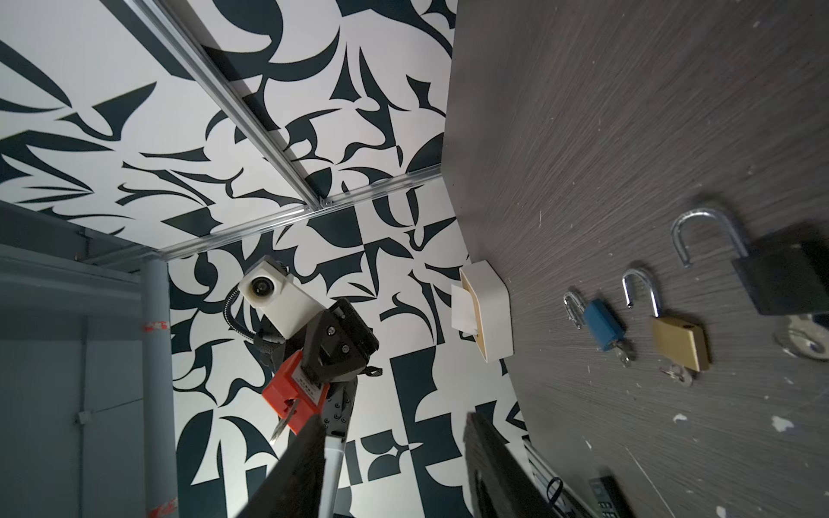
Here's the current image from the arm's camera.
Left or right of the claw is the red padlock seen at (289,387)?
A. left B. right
A. left
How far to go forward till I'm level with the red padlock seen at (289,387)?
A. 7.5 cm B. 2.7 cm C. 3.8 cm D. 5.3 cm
A. 7.5 cm
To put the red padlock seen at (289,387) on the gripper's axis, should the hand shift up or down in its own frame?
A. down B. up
A. down
